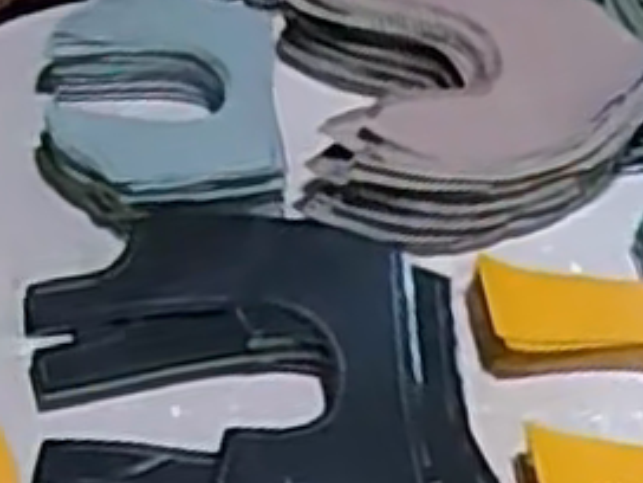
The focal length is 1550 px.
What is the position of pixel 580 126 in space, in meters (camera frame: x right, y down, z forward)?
(0.130, -0.058, 0.796)

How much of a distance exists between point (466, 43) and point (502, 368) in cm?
18.8

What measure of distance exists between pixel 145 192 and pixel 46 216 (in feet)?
0.181

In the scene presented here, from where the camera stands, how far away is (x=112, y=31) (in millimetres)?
840

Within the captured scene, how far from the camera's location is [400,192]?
0.766 metres

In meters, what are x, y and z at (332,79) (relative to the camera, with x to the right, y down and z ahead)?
(0.006, -0.090, 0.862)

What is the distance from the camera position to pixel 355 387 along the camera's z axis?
0.682 m

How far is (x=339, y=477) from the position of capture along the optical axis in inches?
25.55

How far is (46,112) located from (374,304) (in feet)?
0.718

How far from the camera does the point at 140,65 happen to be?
0.814m

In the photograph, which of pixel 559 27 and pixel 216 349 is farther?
pixel 559 27

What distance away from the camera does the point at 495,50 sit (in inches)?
32.73

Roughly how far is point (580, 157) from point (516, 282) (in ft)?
0.258

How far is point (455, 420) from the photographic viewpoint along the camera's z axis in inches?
27.01

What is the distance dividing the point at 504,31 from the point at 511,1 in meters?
0.022

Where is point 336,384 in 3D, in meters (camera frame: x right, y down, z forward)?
(0.007, 0.064, 0.702)

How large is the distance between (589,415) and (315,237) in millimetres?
152

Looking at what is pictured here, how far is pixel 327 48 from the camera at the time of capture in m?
0.856

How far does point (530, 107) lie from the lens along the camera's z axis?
2.619 ft
